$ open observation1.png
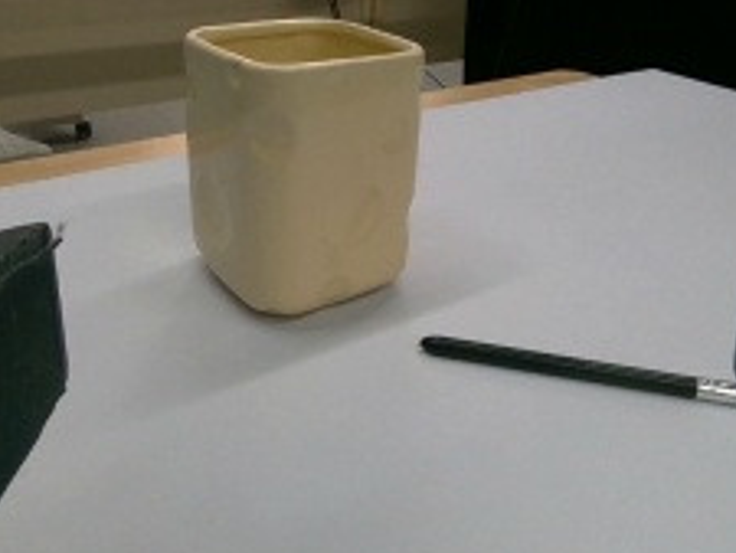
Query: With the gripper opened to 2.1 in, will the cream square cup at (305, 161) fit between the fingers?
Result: No
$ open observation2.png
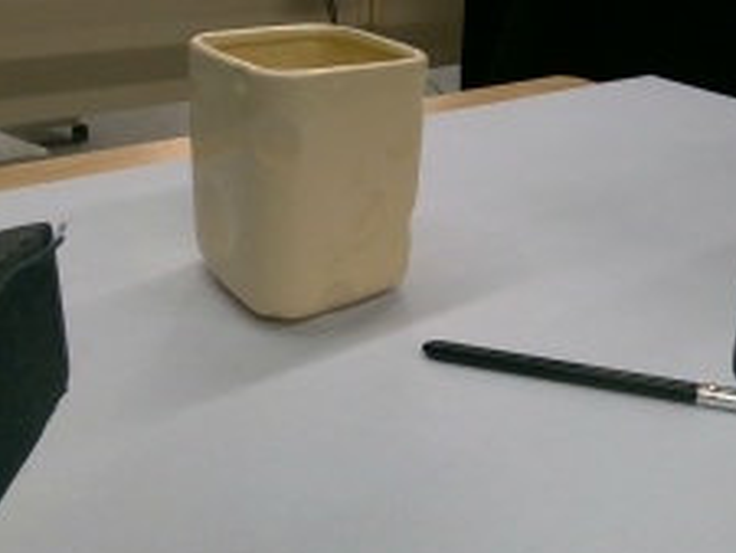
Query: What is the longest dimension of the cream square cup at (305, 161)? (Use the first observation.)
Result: Roughly 5.4 in
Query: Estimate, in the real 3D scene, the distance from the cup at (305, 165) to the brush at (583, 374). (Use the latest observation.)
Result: Roughly 5.2 in
